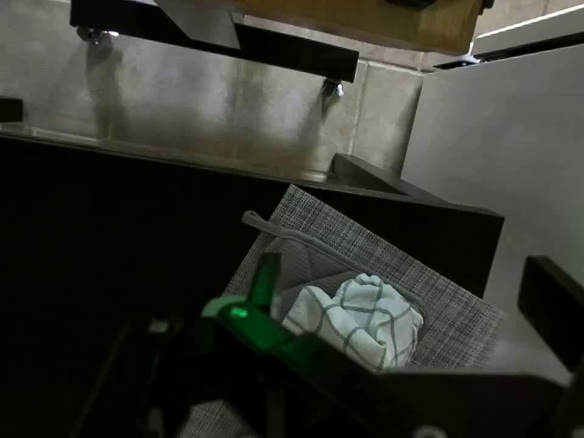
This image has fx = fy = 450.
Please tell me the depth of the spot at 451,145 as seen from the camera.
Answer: about 95.5 centimeters
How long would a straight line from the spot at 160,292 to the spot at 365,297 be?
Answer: about 21.0 centimeters
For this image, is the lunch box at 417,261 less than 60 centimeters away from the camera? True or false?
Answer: not in the image
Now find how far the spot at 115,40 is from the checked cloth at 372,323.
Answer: about 98.3 centimeters
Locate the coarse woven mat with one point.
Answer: 342,233
